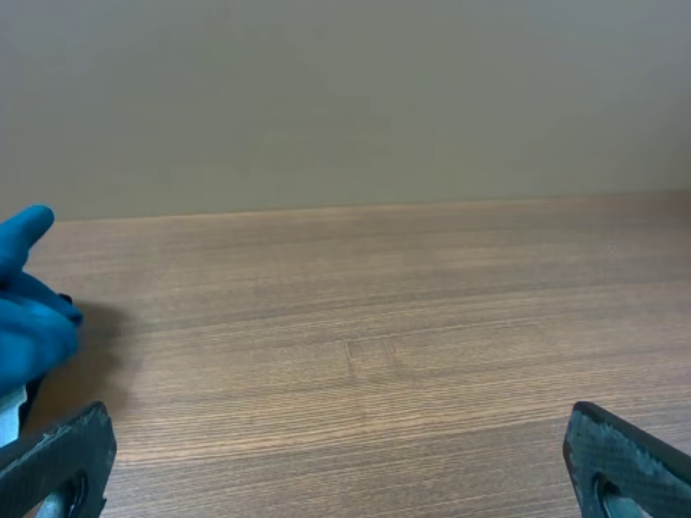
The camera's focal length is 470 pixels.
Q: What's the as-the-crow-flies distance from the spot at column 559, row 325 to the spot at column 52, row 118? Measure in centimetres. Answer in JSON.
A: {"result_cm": 56.6}
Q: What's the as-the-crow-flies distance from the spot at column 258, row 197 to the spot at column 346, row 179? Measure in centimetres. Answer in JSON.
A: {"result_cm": 11.6}
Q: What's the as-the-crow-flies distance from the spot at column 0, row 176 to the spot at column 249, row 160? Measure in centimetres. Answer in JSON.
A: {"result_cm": 28.7}
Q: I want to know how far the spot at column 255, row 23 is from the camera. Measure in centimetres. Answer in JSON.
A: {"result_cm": 49.9}
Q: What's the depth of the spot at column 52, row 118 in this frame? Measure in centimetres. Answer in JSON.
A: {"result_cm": 51.4}
